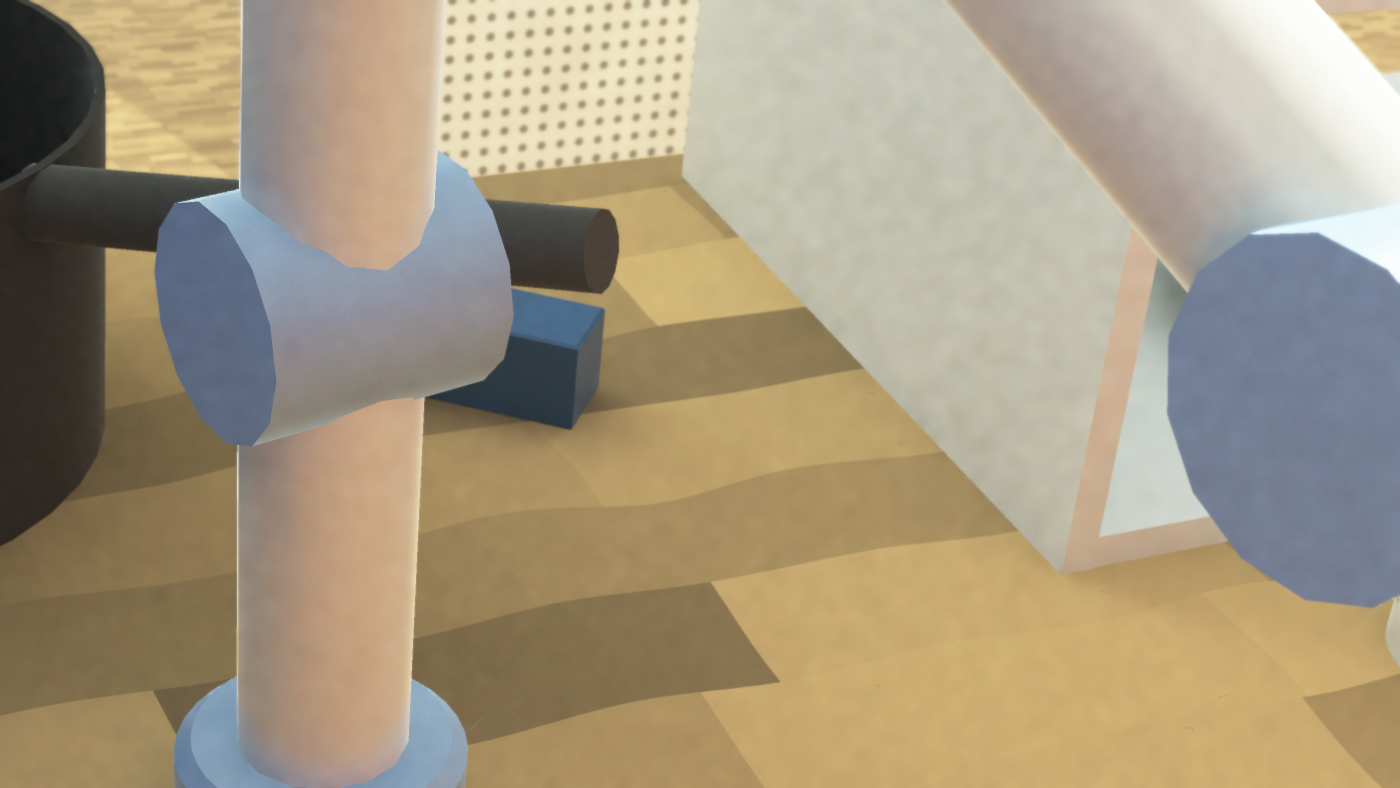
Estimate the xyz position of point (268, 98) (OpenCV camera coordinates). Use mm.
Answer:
(-88, -60, 518)

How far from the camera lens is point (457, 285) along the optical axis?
1.797ft

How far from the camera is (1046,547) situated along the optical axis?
0.783 meters

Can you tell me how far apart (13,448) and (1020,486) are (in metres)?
0.304

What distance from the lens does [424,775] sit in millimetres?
613

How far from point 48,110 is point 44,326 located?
10.7cm

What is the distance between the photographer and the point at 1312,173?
1.175ft

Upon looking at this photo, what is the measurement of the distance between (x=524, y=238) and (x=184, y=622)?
0.540ft

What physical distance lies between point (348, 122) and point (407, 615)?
13.5 cm

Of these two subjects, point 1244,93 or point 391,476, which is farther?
point 391,476

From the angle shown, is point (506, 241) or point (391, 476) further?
point (506, 241)

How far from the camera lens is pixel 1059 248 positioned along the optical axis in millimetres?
753

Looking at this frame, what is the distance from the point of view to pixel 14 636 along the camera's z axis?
0.702 meters

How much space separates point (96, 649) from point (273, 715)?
0.403ft

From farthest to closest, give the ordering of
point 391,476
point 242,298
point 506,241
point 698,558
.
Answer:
point 698,558, point 506,241, point 391,476, point 242,298

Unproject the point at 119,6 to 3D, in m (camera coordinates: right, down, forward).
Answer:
(-0.606, -0.405, 2.648)

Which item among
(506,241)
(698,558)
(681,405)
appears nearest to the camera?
(506,241)

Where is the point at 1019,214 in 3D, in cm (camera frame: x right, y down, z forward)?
(9.7, -5.5, 77.1)

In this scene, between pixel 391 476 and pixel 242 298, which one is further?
pixel 391 476

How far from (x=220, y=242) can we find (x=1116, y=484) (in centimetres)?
36.4

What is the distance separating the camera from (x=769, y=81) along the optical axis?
0.913 meters

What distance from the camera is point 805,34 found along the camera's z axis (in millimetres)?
883

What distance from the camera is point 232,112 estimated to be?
245.3cm
